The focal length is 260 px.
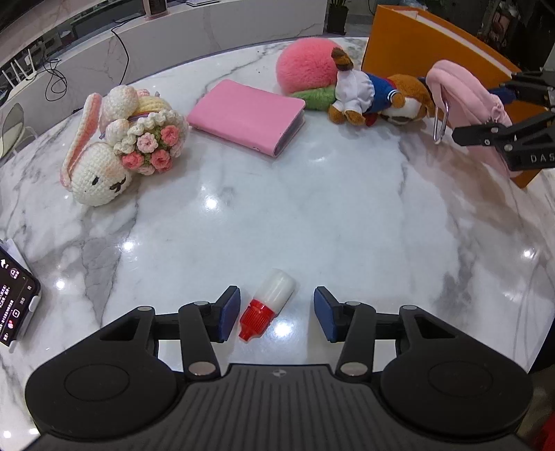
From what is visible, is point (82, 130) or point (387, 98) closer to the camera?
point (82, 130)

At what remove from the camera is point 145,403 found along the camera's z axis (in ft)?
0.142

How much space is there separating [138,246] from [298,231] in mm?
126

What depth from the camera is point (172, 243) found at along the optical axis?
0.184 meters

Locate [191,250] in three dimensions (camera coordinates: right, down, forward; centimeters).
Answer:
(-6.4, 1.4, 18.2)

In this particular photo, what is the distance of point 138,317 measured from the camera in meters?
0.084

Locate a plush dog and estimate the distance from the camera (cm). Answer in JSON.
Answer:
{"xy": [378, 94], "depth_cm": 21.5}

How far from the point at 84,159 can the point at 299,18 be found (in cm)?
161.8

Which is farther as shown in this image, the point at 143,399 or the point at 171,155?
the point at 171,155

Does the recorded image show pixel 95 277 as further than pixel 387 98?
No

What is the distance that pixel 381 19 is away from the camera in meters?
0.231

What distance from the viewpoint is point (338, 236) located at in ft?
0.631

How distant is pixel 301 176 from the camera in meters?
0.218

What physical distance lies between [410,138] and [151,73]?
1.329 metres

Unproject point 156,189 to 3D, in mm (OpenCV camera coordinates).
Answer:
(-107, -37, 207)

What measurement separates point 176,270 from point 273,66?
0.306 metres

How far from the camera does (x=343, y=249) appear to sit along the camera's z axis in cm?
18.8

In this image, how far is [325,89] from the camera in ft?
0.779
